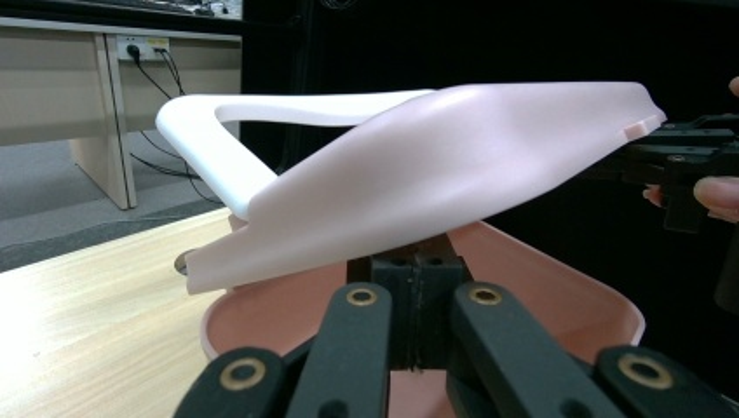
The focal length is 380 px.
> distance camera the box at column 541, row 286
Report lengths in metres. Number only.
0.27
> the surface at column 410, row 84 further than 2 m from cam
no
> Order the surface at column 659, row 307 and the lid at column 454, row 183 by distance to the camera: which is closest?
lid at column 454, row 183
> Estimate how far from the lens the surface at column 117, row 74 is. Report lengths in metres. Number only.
1.26
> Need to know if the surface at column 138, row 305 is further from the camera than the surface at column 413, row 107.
yes
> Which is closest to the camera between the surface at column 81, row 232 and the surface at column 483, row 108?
surface at column 483, row 108
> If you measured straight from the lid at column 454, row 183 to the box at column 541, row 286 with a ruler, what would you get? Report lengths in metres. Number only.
0.23
